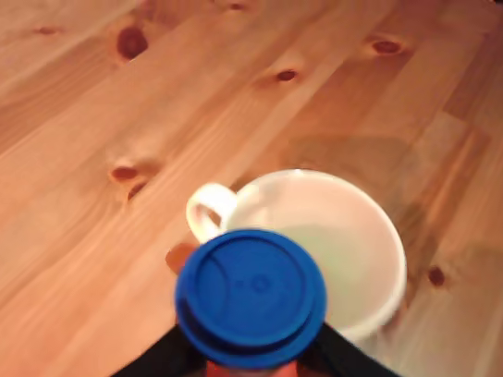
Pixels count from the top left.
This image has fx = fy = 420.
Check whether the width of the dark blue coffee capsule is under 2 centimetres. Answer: no
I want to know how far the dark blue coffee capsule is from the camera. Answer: around 9.1 centimetres
